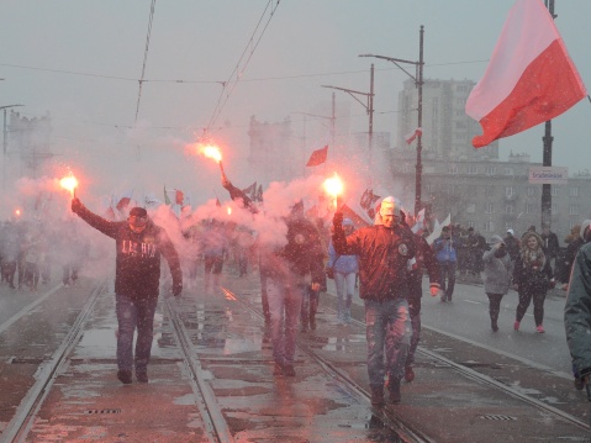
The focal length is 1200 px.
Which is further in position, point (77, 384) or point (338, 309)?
point (338, 309)

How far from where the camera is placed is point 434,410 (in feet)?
32.4

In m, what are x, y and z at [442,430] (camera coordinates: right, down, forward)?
(1.09, 1.54, 8.91)

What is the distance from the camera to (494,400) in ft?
34.5

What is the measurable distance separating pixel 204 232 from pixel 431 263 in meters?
20.3

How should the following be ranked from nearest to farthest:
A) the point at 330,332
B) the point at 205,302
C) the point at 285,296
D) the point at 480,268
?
the point at 285,296 < the point at 330,332 < the point at 205,302 < the point at 480,268

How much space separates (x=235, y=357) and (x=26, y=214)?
67.9 feet

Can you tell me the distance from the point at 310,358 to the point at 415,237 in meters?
3.39

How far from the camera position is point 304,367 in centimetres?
1270

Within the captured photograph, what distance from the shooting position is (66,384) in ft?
36.2

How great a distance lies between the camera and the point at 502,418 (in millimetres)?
9491

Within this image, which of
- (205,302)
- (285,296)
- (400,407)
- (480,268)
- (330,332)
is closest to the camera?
(400,407)

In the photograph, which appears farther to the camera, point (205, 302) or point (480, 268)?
point (480, 268)

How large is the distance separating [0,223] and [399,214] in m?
21.6

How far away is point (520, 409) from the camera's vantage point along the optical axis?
10.1m

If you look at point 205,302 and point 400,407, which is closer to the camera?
point 400,407

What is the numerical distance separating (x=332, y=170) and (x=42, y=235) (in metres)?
20.1

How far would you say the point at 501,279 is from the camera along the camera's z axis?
60.0ft

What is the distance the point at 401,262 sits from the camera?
10.1 meters

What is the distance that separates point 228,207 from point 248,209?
43.3ft

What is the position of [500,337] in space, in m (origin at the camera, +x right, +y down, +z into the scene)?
(2.91, 1.65, 17.18)

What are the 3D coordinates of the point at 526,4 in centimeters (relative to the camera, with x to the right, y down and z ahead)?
(233, -220, 1232)

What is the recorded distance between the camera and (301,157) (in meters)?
69.3
